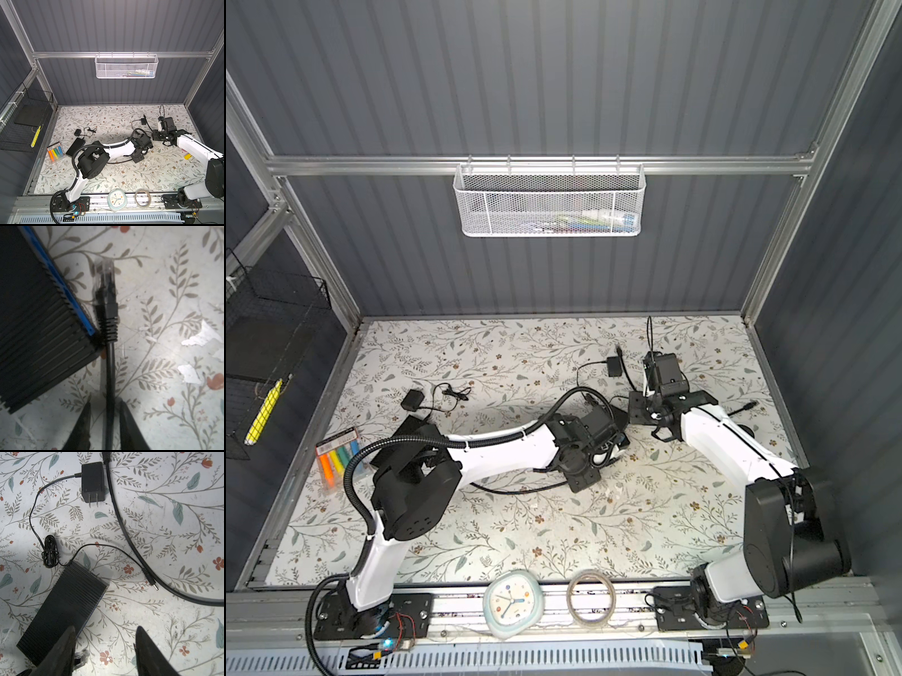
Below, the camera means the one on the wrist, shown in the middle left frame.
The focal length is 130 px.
**Estimate how far the switch seen at (3, 313) lies from pixel (64, 393) in the physical scene.
A. 6.6 centimeters
B. 9.4 centimeters**
A

**How much farther from the viewer is pixel (64, 393) than the switch seen at (3, 313)?
A. 3.5 centimeters
B. 1.1 centimeters
C. 2.0 centimeters
D. 6.3 centimeters**
A

**Please tell me the depth of pixel (173, 442) as seen from the camera.
A. 10.1 centimeters
B. 6.8 centimeters**
A

**What's the z-distance of pixel (148, 255) from the camera?
A. 7.7 centimeters
B. 4.2 centimeters**
A

**Guess how far pixel (108, 245) is from the lens.
A. 27.4 centimeters
B. 7.7 centimeters
C. 14.5 centimeters**
B

**Say how far pixel (138, 397) is from pixel (148, 255).
A. 4.6 centimeters
B. 8.9 centimeters
C. 2.4 centimeters
D. 17.2 centimeters**
B

**Estimate the distance between the camera and pixel (138, 397).
A. 9.5 centimeters
B. 14.9 centimeters
C. 6.1 centimeters
D. 3.9 centimeters**
A

